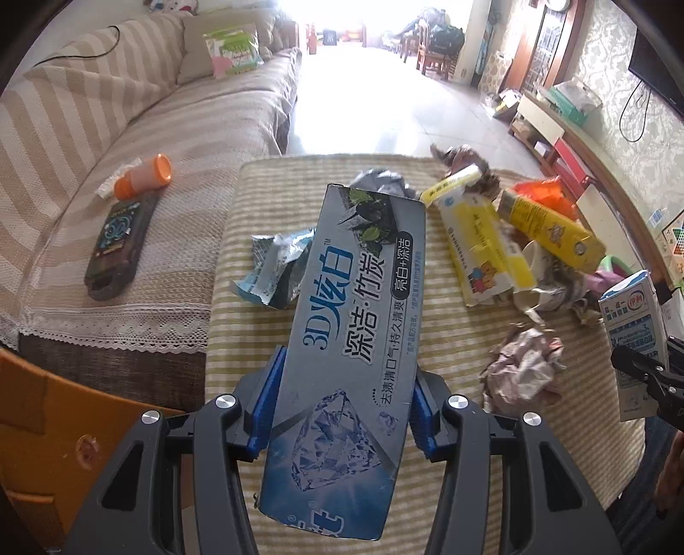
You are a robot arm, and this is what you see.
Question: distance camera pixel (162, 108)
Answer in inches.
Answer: Approximately 23.9 in

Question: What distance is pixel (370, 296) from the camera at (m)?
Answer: Approximately 0.097 m

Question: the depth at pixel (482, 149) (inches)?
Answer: Approximately 47.8 in

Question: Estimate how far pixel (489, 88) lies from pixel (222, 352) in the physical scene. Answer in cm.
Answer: Approximately 304.1 cm

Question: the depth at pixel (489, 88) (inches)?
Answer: Approximately 69.3 in

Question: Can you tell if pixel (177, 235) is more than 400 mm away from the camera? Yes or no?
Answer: No

